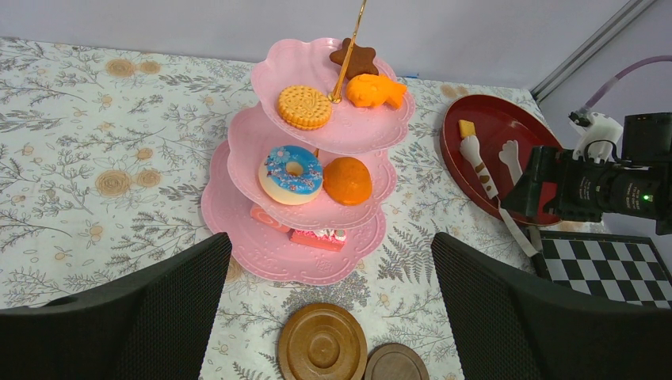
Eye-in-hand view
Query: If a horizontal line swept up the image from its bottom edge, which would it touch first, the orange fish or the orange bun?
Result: the orange bun
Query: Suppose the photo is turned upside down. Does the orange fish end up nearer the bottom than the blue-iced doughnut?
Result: yes
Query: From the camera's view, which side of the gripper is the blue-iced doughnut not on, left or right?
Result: right
